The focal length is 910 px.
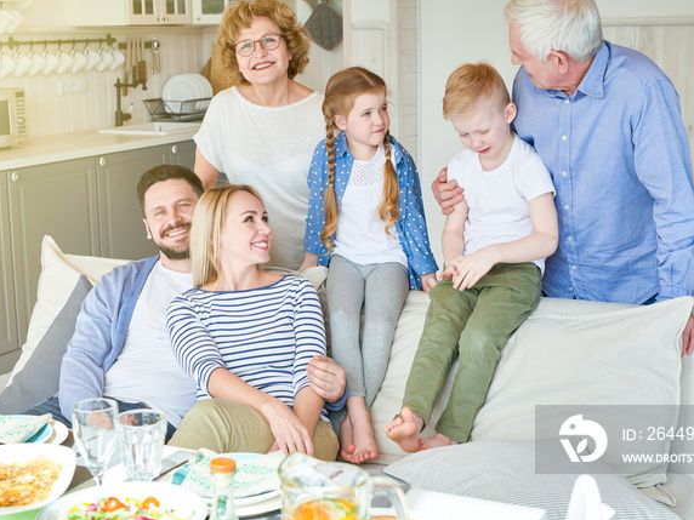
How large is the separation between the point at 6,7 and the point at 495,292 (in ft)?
11.7

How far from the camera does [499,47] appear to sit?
4669 mm

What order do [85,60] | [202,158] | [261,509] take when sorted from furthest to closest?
1. [85,60]
2. [202,158]
3. [261,509]

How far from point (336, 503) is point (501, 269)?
1.41 m

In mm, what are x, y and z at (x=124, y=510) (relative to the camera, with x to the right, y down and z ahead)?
(-304, 343, 1237)

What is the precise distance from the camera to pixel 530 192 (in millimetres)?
2250

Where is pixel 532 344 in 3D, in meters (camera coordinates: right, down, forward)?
(0.44, 0.20, 2.14)

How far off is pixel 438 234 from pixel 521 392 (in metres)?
2.87

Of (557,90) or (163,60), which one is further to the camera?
(163,60)

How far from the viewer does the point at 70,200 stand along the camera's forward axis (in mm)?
4417

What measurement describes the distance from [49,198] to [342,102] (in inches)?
91.8

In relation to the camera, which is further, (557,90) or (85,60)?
(85,60)

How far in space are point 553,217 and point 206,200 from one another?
0.86 m

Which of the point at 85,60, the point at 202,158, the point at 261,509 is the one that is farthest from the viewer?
the point at 85,60

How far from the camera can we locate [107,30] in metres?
5.34

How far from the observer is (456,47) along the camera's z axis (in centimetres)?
474

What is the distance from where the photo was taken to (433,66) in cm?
479

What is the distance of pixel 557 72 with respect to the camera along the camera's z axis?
83.5 inches

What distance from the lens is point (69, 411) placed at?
7.15ft

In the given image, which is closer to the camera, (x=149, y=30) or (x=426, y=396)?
(x=426, y=396)

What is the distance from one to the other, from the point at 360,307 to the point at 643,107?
85 cm

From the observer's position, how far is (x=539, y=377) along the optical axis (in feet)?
6.87

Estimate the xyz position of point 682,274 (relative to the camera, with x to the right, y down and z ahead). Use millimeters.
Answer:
(756, 33, 2048)
